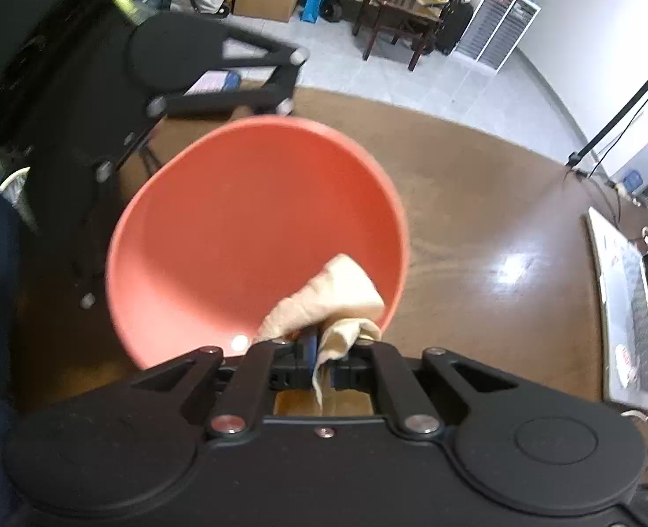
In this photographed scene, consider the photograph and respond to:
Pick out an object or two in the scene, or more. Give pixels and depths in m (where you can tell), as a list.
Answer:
- wooden table (477, 219): 0.406 m
- cloth (328, 298)
- bowl (236, 236)

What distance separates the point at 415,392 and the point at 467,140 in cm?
53.1

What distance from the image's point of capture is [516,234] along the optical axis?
1.359 feet

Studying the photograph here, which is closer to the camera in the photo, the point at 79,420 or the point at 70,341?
the point at 79,420

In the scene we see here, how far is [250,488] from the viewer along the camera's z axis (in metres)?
0.042

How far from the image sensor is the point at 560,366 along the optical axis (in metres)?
0.329

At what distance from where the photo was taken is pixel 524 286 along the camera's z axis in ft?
1.217

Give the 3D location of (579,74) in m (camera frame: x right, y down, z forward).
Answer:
(2.740, -2.054, 2.295)

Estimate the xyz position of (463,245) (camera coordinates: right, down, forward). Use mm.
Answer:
(167, -22, 373)

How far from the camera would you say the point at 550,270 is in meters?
0.402

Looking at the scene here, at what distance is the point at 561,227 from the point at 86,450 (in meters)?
0.624

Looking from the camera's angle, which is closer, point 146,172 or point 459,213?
point 146,172

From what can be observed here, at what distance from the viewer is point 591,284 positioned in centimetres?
41.8

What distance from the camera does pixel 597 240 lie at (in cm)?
47.0

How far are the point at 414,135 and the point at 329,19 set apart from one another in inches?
93.36

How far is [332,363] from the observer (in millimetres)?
105

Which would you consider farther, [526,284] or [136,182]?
[526,284]

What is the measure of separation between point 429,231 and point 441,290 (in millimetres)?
74
